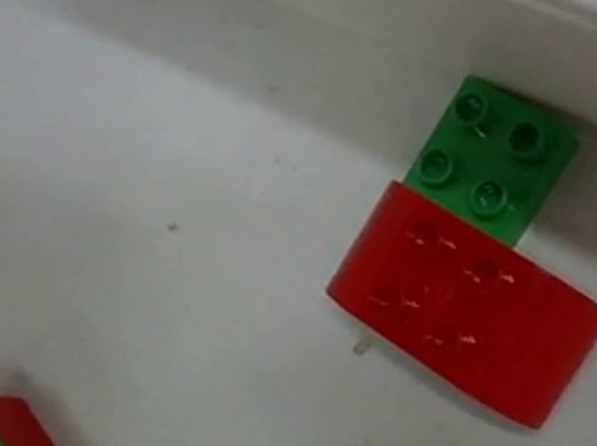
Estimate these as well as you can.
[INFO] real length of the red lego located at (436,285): 2.3 inches
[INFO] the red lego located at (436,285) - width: 1.2 inches
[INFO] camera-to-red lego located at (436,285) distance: 7.6 inches
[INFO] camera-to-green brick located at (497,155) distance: 8.3 inches
